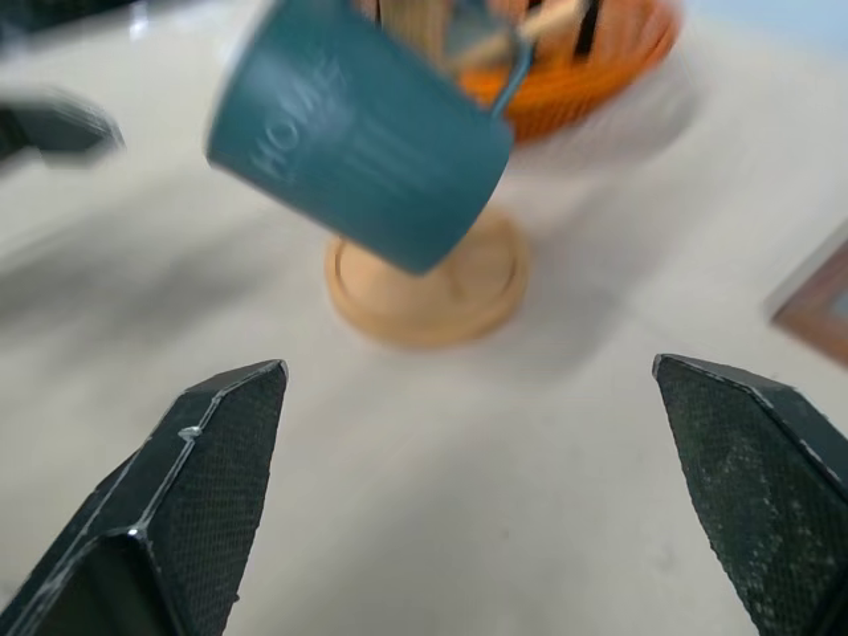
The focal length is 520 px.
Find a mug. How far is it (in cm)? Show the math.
Pixel: (357, 139)
Endpoints: (247, 48), (499, 174)
Size in the image = √((499 - 247)² + (174 - 48)²) = 282 px
True size ≈ 9.6 cm
Depth = focal length · true size / size in the image = 520 · 9.6 / 282 = 17.7 cm
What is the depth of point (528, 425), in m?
0.233
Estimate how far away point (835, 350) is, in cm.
24.0
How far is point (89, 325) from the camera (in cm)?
30.1
